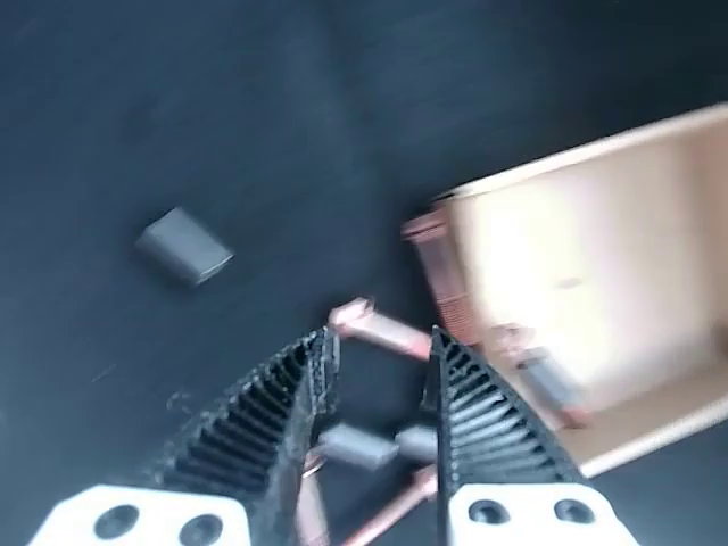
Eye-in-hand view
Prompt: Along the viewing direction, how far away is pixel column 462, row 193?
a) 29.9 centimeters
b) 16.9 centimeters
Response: a) 29.9 centimeters

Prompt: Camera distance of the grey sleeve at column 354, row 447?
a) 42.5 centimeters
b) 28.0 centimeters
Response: b) 28.0 centimeters

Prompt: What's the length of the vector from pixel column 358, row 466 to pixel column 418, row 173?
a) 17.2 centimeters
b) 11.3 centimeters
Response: a) 17.2 centimeters

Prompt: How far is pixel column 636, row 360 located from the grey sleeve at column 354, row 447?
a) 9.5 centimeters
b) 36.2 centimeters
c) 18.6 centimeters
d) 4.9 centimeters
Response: c) 18.6 centimeters

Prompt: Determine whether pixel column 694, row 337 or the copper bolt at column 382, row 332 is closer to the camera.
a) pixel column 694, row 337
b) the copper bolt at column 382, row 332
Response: b) the copper bolt at column 382, row 332

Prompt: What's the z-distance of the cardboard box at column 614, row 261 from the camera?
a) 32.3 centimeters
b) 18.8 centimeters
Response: a) 32.3 centimeters

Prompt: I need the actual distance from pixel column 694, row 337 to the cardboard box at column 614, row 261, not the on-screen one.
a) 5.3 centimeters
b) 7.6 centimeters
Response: b) 7.6 centimeters

